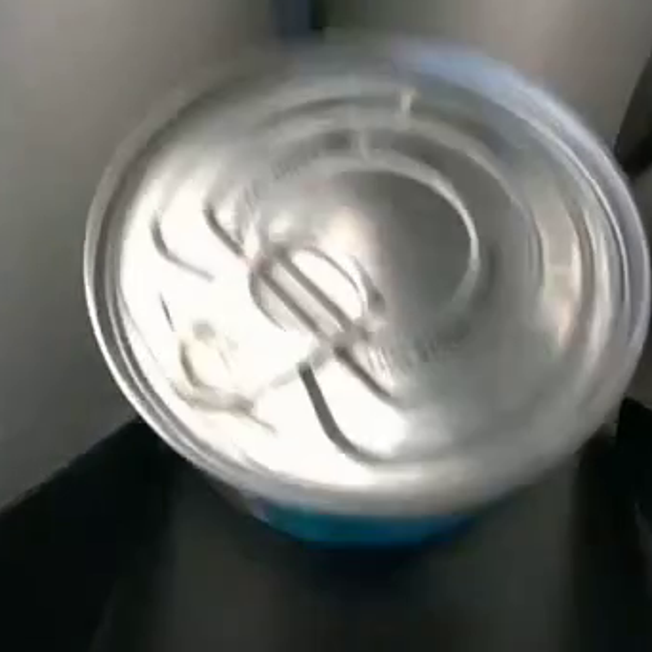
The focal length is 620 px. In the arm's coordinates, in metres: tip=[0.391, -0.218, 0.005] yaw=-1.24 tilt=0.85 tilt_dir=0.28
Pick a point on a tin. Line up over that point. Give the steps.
Tin: pixel (368, 279)
Going straight down, the gripper lands at: (392, 422)
Error right in the image: about -0.006 m
Error up in the image: about 0.010 m
Image right, in the arm's axes = (cos(yaw), sin(yaw)) = (cos(-1.24), sin(-1.24)) = (0.325, -0.946)
Image up, in the arm's axes = (-sin(yaw), cos(yaw)) = (0.946, 0.325)
Move = error right * image right + error up * image up = -0.006 * (0.325, -0.946) + 0.010 * (0.946, 0.325) = (0.008, 0.009) m
Target = tip + move = (0.391, -0.218) + (0.008, 0.009) = (0.399, -0.209) m
Length of the move = sqrt(0.008^2 + 0.009^2) = 0.012 m
Lined up to begin with (within 0.02 m)? 0.012 < 0.02, so yes
